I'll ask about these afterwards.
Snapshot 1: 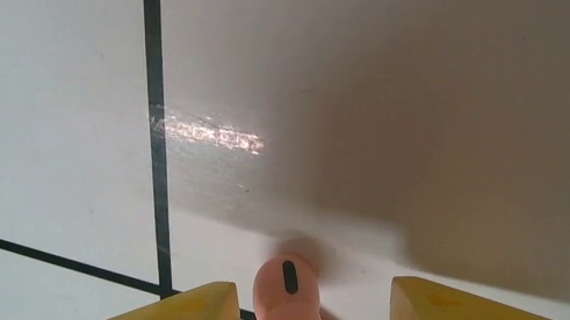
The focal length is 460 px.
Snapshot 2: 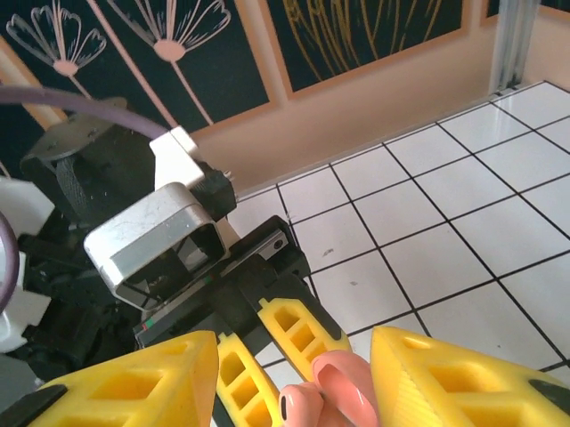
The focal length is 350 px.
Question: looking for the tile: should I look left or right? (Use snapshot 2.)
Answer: Right.

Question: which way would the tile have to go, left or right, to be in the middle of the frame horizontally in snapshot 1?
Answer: Right.

